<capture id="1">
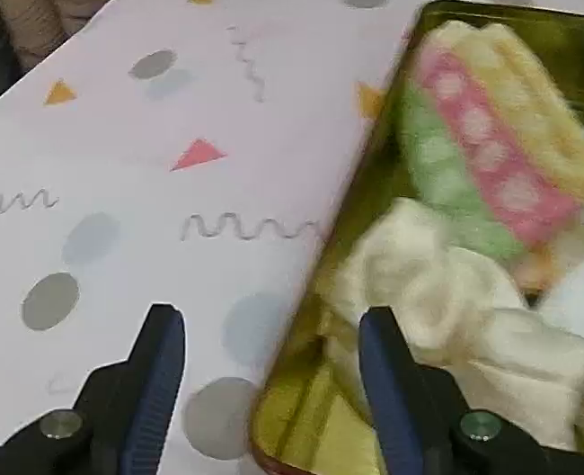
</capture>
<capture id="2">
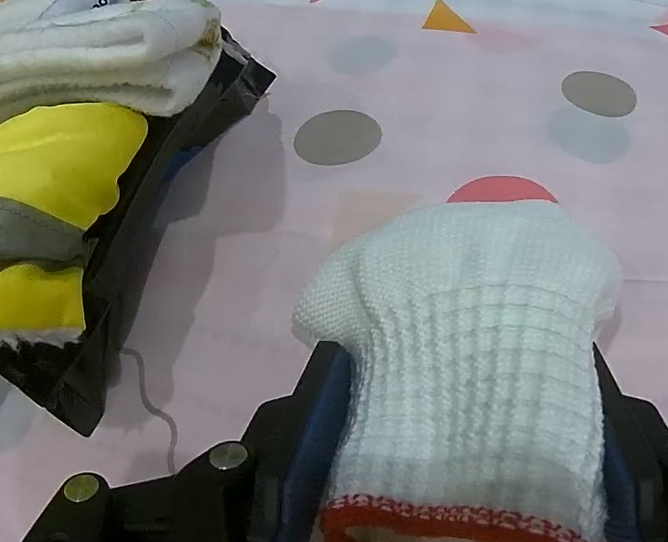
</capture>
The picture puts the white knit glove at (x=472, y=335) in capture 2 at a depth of 0.10 m.
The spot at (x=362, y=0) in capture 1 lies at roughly 0.35 m from the camera.
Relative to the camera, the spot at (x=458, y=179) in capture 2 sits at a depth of 0.16 m.
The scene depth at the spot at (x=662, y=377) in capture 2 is 0.11 m.
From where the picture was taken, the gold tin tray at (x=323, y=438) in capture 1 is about 0.18 m away.
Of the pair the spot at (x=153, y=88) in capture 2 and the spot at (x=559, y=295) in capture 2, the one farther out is the spot at (x=153, y=88) in capture 2.
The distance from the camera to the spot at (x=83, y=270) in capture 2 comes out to 0.12 m.
